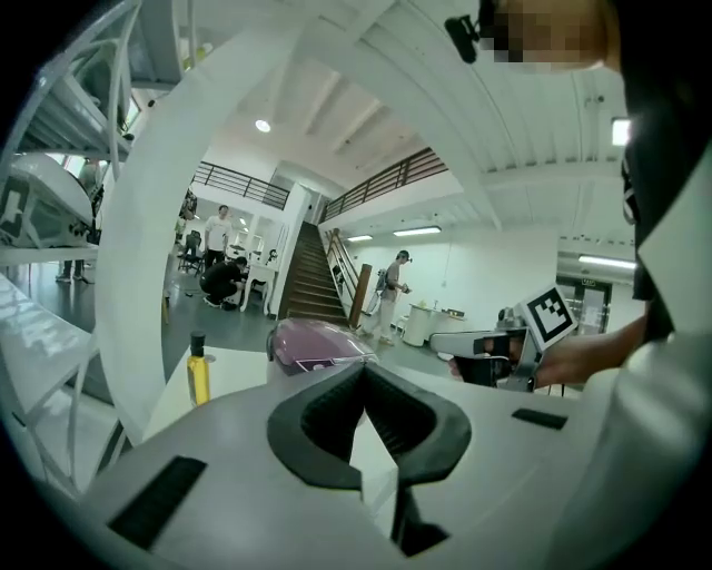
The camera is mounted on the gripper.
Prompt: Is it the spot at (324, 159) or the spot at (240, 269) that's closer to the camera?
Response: The spot at (240, 269).

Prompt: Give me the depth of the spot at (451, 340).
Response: 0.7 feet.

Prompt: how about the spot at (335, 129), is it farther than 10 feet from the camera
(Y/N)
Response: Y.

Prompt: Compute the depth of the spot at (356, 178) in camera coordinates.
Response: 23.0 feet.

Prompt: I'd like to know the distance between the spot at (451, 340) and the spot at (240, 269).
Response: 9.7 feet.

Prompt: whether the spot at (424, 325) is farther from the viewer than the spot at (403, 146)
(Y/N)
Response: N.

